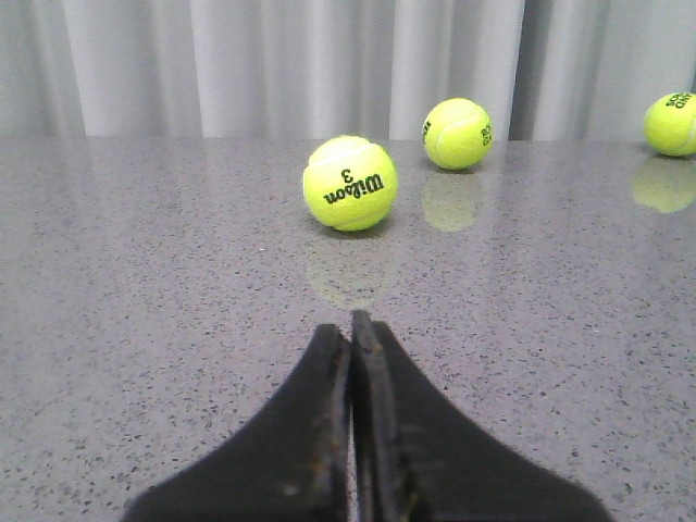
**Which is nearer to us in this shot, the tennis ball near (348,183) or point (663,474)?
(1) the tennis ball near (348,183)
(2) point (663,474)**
2

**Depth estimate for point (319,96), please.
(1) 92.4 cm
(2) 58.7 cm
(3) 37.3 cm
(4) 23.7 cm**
2

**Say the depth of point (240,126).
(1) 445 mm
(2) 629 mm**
2

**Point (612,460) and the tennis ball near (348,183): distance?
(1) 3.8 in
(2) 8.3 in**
2

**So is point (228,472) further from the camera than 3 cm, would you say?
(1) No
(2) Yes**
2

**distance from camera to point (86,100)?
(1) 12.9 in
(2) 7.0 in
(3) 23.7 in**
3

